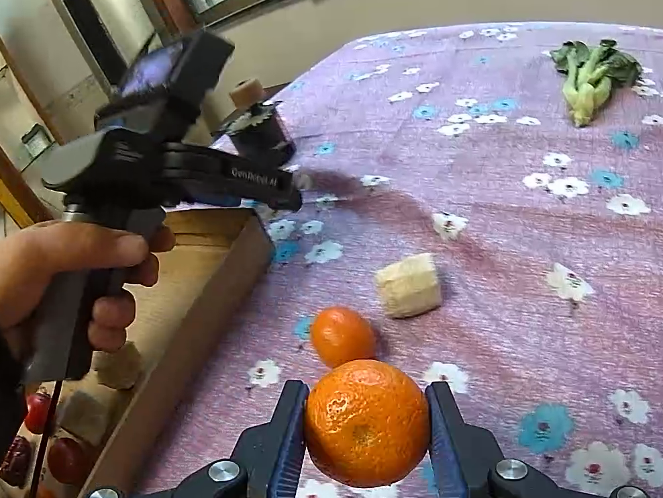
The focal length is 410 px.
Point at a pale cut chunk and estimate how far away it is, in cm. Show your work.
Position in the image: (408, 285)
Opposite edges: (379, 297), (439, 277)
Apparent size = √((439 − 379)² + (297 − 277)²) = 63 px
Actual size ≈ 3.2 cm
Depth = focal length × actual size ÷ apparent size = 410 × 3.2 ÷ 63 = 20.8 cm
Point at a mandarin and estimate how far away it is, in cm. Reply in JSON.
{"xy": [366, 424], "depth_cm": 10.1}
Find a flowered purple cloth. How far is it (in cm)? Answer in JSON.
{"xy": [655, 308], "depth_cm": 16.7}
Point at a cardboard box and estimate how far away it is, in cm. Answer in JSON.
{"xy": [217, 288], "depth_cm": 24.9}
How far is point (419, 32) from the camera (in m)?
0.580
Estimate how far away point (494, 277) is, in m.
0.215
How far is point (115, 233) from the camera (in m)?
0.179
